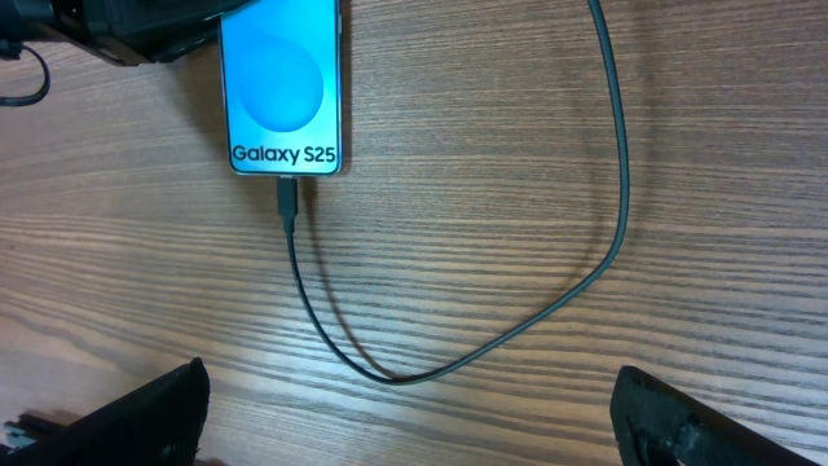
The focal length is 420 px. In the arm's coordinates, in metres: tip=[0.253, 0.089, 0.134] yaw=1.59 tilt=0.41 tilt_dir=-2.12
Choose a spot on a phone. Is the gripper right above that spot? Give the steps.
Phone: pixel (280, 33)
Where the gripper would land: (503, 242)
Offset right in the image ≈ -0.125 m
Offset up in the image ≈ 0.112 m
Image right, in the arm's axes = (cos(yaw), sin(yaw)) = (cos(1.59), sin(1.59)) = (-0.019, 1.000)
Image up, in the arm's axes = (-sin(yaw), cos(yaw)) = (-1.000, -0.019)
Move = offset right × image right + offset up × image up = -0.125 × (-0.019, 1.000) + 0.112 × (-1.000, -0.019) = (-0.110, -0.127) m
Goal = tip + move = (0.253, 0.089) + (-0.110, -0.127) = (0.143, -0.038) m
Distance to move = √((-0.110)² + (-0.127)²) = 0.168 m
Lined up (within 0.02 m)? 0.168 ≥ 0.02, so no
